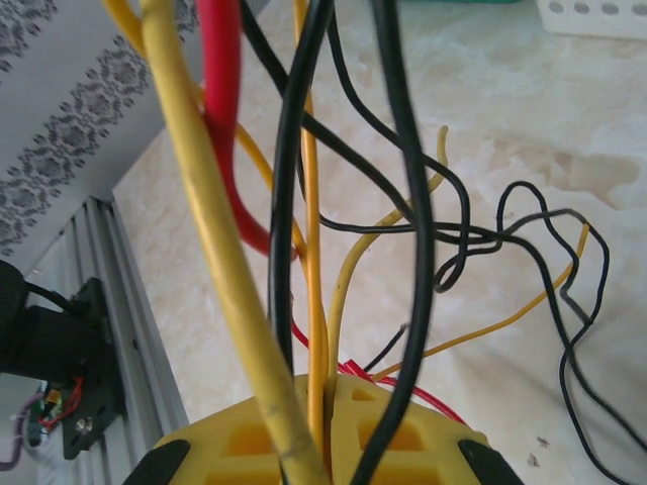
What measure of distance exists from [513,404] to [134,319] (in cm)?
36.2

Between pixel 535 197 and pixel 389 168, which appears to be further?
pixel 389 168

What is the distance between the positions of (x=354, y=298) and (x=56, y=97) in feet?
1.77

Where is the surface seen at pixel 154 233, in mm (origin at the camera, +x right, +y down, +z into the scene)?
(-188, -14, 439)

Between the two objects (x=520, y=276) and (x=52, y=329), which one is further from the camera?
(x=52, y=329)

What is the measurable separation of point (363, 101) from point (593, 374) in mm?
254

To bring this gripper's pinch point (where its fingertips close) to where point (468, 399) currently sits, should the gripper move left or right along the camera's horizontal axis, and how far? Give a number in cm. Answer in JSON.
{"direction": "right", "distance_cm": 6.7}

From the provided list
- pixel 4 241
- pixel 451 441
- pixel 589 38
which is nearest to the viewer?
pixel 451 441

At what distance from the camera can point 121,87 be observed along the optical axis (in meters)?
0.57

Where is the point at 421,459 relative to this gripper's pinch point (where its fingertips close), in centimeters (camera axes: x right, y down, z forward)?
(1.4, -0.4, -3.4)

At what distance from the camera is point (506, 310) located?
19.2 cm

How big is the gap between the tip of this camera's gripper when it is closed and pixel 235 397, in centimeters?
19.4

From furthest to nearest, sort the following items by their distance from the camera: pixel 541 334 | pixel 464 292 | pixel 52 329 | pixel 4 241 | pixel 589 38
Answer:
1. pixel 4 241
2. pixel 52 329
3. pixel 589 38
4. pixel 464 292
5. pixel 541 334

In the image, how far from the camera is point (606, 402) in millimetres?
155

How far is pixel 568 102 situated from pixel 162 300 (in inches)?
13.75

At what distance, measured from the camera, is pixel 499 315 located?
19.3 cm

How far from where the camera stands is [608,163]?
0.20m

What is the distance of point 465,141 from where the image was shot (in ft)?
0.83

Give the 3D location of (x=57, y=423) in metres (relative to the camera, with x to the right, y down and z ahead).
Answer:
(-0.253, 0.168, 0.372)

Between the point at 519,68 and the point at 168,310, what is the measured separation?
33.3 cm

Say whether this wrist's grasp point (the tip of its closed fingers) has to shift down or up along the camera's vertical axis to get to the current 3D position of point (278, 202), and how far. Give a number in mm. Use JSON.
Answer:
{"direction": "up", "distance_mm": 42}

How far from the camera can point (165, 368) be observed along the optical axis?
336mm

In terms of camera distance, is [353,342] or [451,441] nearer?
[451,441]

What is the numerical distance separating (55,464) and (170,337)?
16.1 centimetres

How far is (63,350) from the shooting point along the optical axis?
356 mm

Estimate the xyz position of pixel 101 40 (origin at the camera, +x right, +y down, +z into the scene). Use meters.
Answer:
(-0.302, -0.280, 0.535)

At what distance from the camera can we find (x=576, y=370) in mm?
164
